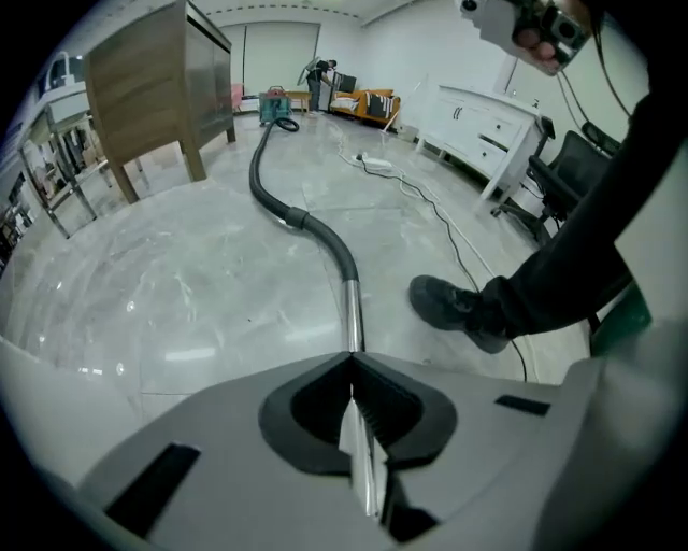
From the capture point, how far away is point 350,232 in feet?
1.356

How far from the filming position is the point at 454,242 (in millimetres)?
483

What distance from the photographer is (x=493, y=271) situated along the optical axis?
0.444 metres

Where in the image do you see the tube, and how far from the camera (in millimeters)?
(352, 313), 278 millimeters

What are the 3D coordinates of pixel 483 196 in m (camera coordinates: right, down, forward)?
(1.020, -0.604, 0.946)

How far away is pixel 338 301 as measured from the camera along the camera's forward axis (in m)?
0.297

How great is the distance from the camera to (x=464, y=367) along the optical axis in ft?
0.837

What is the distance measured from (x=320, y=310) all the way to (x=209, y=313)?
0.206 meters

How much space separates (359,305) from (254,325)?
186 millimetres

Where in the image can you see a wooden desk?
(161,76)

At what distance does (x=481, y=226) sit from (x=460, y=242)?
0.967 feet

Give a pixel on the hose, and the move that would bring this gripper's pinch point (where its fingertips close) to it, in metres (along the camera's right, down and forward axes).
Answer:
[305,221], offset (-0.103, -0.178, 0.241)

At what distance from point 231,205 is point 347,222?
359 millimetres

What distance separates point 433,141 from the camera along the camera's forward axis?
3.886ft

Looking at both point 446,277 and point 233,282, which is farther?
point 446,277

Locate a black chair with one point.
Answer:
[570, 173]

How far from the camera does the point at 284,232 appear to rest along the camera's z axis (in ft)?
1.229

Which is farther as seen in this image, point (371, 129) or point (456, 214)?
point (371, 129)

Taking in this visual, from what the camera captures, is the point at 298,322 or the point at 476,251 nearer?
the point at 298,322

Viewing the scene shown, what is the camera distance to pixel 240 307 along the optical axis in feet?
0.841

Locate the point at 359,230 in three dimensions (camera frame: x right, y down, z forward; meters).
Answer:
(0.031, -0.122, 0.426)
